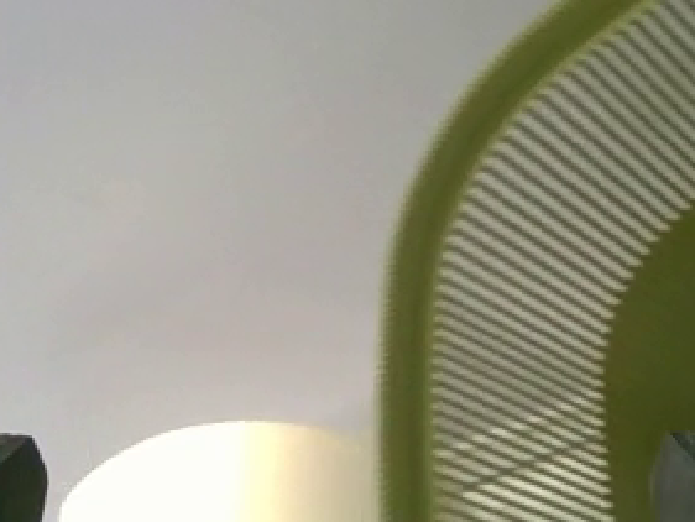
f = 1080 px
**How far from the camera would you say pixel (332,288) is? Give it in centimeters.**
About 58.6 cm

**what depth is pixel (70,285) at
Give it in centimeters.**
About 58.9 cm

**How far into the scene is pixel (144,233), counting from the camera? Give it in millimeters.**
About 551 mm

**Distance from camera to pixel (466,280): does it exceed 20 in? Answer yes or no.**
No

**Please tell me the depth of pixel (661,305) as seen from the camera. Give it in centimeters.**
About 40.3 cm

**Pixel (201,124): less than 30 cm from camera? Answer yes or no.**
No

